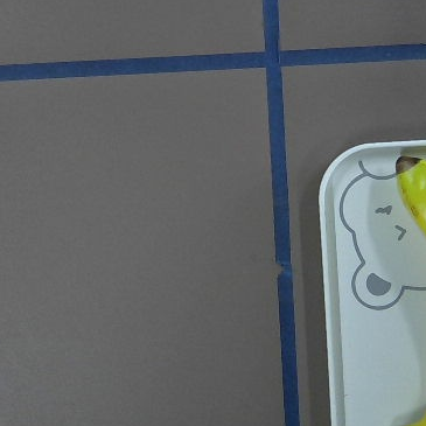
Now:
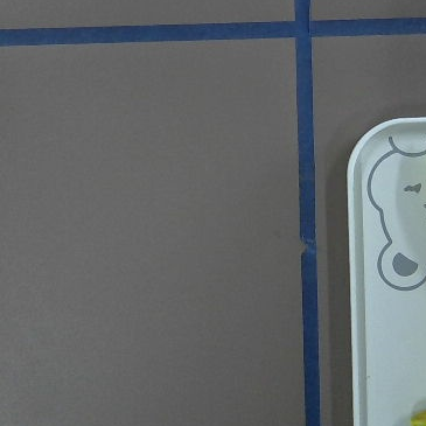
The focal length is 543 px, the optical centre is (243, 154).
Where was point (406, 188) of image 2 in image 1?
[377, 210]
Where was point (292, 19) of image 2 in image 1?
[262, 50]
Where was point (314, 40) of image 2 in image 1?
[284, 69]
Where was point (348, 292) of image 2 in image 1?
[323, 312]
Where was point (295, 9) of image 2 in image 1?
[265, 41]
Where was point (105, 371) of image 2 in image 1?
[89, 395]
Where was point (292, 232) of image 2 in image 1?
[267, 255]
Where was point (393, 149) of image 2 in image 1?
[363, 173]
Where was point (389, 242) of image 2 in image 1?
[362, 263]
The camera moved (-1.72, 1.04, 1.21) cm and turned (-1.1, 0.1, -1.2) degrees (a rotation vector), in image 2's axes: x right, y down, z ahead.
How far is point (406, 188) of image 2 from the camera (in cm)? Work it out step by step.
Same point in image 1: (377, 210)
Lens distortion: small
Corrected for the turn = (377, 210) rotated by (1.1, -0.1, 1.2) degrees = (375, 202)
Shift in x = 375 - 406 = -31 px
Pixels from centre = 375 - 243 = 132 px
Depth = (focal length * move right - pixels from centre * move ahead) / shift = (543 * (-1.72) - 132 * 1.21) / (-31) = (-933.96 - 159.72) / (-31) = -1093.68 / (-31) = 35.3 cm
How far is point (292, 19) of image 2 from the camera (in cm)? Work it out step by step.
Same point in image 1: (262, 50)
Lens distortion: small
Corrected for the turn = (262, 50) rotated by (1.1, -0.1, 1.2) degrees = (263, 40)
Shift in x = 263 - 292 = -29 px
Pixels from centre = 263 - 243 = 20 px
Depth = (focal length * move right - pixels from centre * move ahead) / shift = (543 * (-1.72) - 20 * 1.21) / (-29) = (-933.96 - 24.2) / (-29) = -958.16 / (-29) = 33.0 cm
